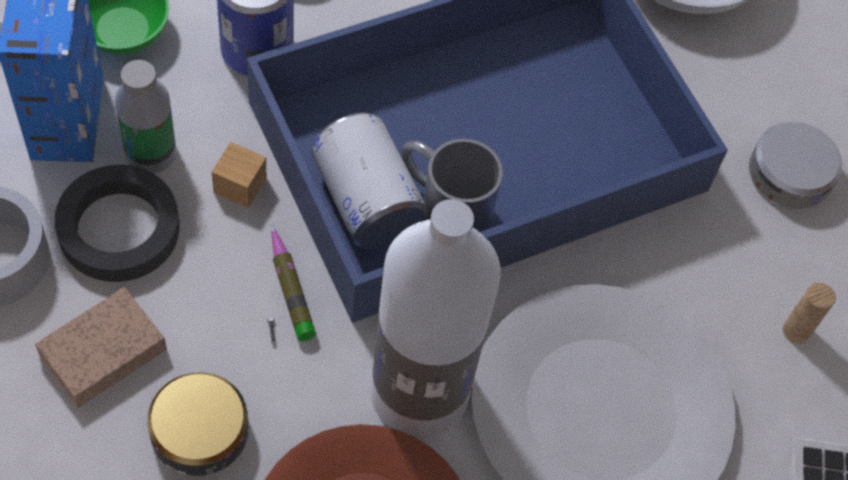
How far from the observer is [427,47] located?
1.468m

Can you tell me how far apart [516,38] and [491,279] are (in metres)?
0.478

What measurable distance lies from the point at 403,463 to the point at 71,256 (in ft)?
1.163

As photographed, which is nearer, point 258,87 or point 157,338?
point 157,338

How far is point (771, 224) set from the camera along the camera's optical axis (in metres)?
1.407

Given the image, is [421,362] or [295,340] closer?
[421,362]

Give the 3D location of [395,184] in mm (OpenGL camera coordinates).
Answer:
(-26, 50, -1308)

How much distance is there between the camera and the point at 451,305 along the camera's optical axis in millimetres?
1062

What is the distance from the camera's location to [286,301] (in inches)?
51.70

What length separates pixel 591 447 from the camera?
4.184ft

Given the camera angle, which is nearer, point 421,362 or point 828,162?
point 421,362

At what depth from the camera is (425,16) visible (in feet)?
4.656

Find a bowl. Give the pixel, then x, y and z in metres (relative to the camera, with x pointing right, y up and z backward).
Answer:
(127, 23), at (-0.299, 0.218, -1.460)

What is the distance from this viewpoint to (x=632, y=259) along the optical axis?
137.6 cm

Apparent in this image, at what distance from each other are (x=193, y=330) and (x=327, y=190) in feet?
0.624

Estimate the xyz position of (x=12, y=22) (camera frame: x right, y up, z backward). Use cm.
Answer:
(-35.4, 18.7, -124.4)

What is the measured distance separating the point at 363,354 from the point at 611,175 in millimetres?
311

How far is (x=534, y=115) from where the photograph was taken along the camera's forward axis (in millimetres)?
1445
